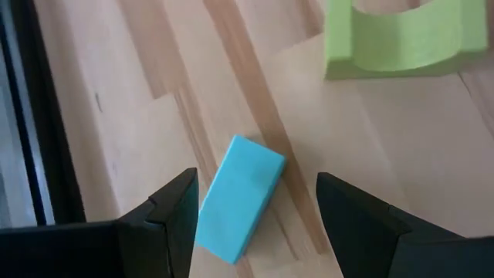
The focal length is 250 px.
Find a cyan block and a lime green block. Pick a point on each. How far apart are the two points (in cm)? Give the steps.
Cyan block: pixel (251, 168), depth ≈ 12.8 cm
Lime green block: pixel (415, 42), depth ≈ 11.5 cm
Offset in the image plane ≈ 9.7 cm
Depth offset = 12.8 − 11.5 = 1.3 cm
Distance = √(offset in the image plane² + depth offset²) = √(9.7² + 1.3²) = 9.8 cm
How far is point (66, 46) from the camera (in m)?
0.180
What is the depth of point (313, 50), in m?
0.141
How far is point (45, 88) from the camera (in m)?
0.176
